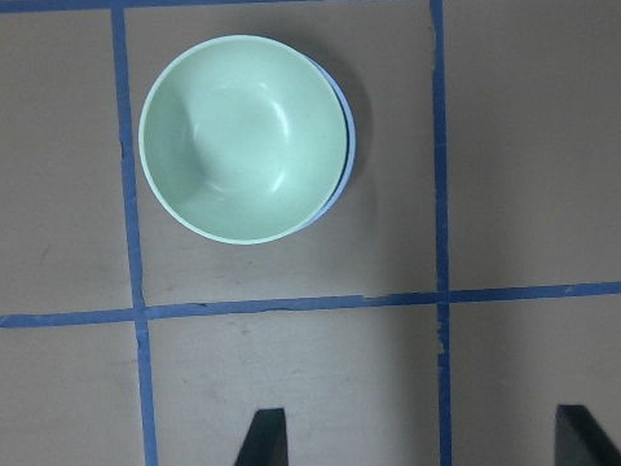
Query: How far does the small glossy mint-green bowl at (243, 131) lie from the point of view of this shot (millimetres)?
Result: roughly 450 mm
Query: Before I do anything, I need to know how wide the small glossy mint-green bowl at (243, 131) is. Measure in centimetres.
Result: roughly 13.7 cm
